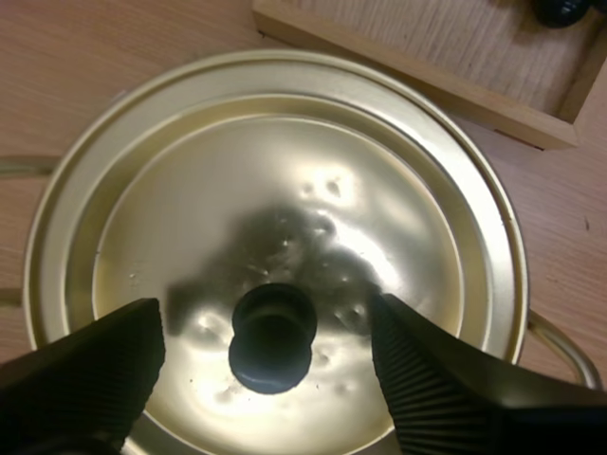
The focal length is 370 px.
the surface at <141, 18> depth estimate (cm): 17.6
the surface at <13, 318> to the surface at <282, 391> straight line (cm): 18.4
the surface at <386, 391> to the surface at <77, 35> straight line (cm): 20.6
